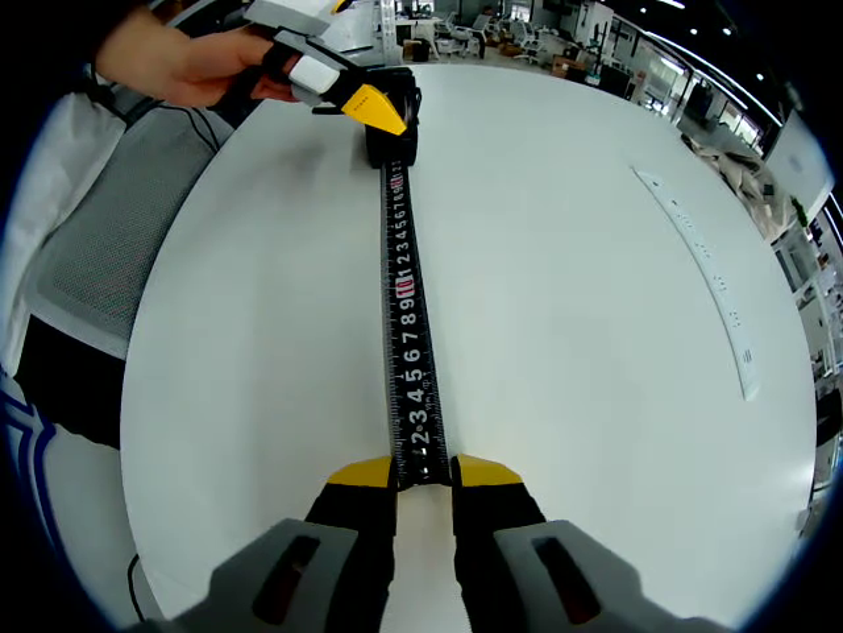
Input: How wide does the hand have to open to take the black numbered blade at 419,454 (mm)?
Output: 22 millimeters
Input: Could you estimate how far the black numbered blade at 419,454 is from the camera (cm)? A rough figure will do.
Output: 11 centimeters
